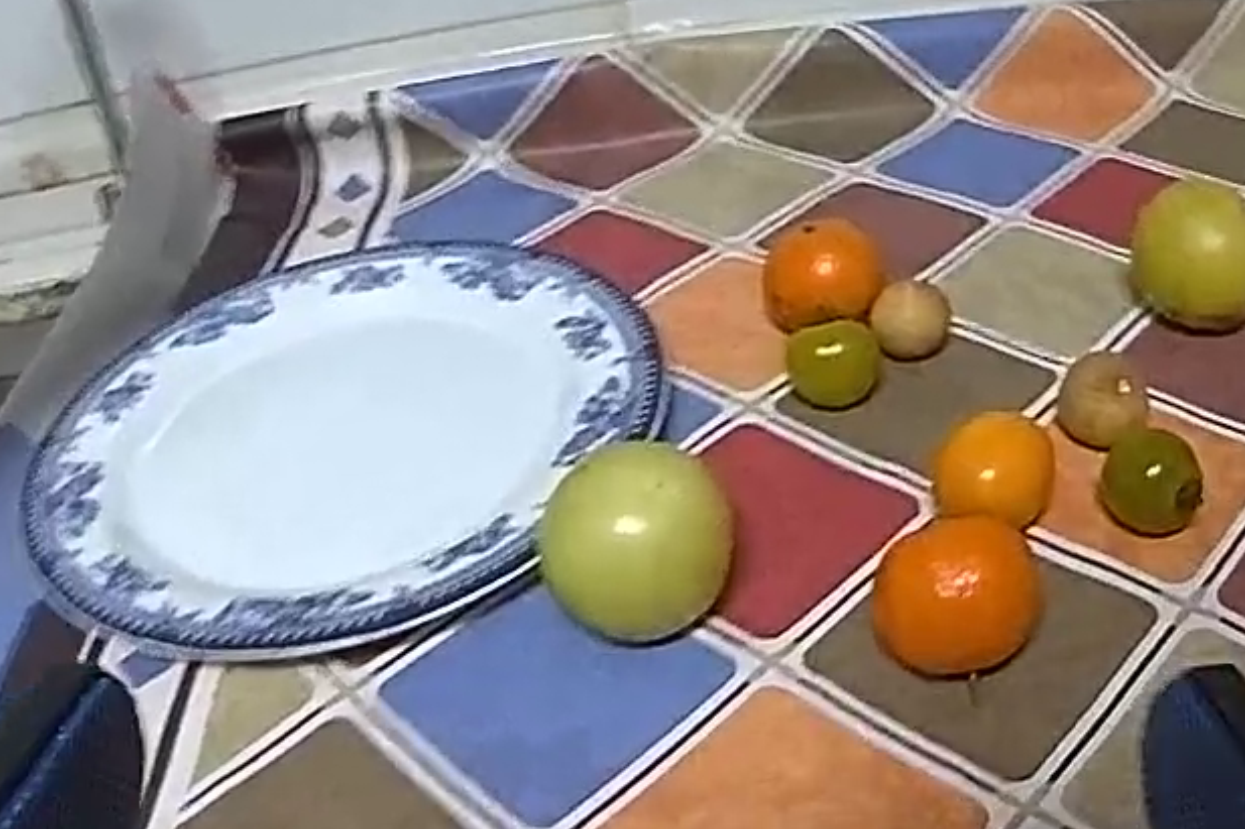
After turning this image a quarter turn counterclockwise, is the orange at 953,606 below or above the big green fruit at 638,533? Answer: Above
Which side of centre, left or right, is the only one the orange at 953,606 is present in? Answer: Right
